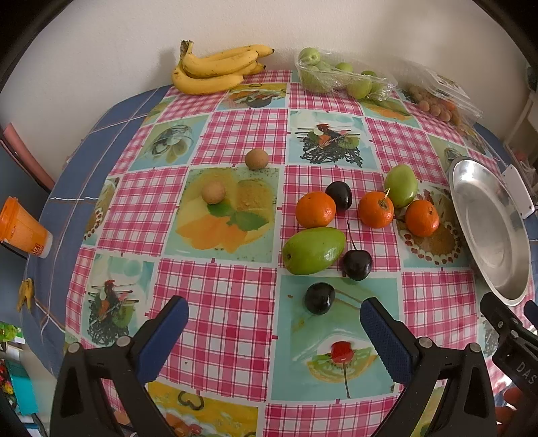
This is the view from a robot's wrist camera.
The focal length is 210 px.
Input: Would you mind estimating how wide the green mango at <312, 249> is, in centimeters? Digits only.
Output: 3.5
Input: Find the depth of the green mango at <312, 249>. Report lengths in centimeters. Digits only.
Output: 15.8
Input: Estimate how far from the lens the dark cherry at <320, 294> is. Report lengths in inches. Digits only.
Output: 6.1
